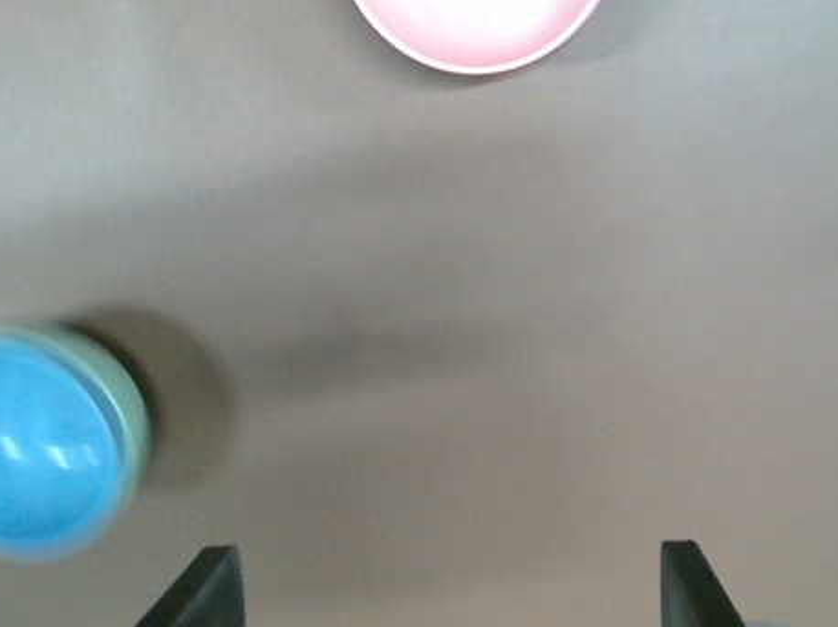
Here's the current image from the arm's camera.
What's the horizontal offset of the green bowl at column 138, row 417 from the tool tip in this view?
0.218 m to the left
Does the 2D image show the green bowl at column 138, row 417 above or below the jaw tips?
above
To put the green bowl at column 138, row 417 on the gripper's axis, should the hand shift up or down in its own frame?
down
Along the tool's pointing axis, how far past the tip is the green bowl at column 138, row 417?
0.282 m
